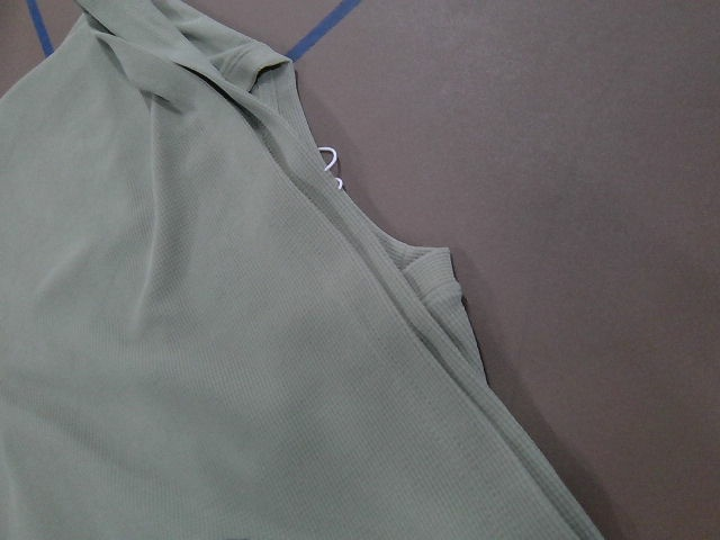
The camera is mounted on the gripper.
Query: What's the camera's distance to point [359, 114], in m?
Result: ~0.283 m
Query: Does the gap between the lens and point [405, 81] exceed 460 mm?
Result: no
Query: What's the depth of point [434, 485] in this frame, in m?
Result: ~0.218 m
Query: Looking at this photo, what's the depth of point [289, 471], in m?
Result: ~0.246 m
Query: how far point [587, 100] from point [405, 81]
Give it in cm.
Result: ~9.2 cm
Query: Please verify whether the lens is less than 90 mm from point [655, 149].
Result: no
